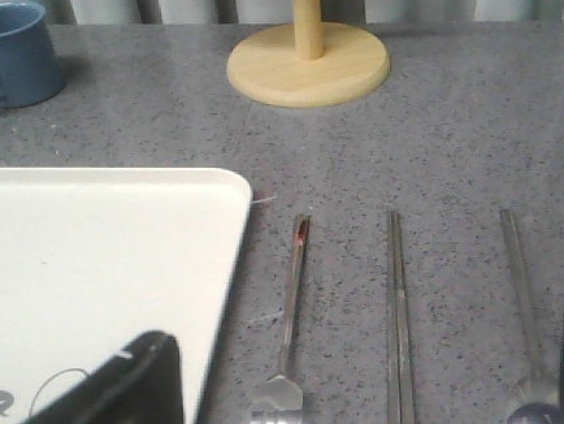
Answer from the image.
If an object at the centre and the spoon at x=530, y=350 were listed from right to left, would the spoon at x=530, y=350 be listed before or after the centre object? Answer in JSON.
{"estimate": "before"}

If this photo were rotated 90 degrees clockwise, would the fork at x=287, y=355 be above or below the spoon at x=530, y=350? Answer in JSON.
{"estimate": "above"}

